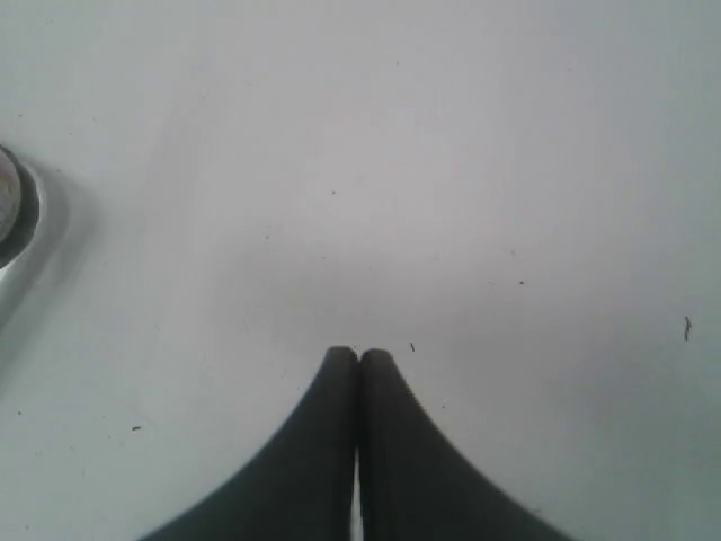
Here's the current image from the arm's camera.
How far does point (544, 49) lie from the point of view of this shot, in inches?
14.3
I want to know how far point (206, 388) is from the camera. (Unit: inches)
12.2
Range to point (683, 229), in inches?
13.6
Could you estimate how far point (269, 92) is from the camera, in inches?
13.6
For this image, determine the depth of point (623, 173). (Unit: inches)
13.8
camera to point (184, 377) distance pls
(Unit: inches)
12.3
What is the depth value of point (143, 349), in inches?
12.3
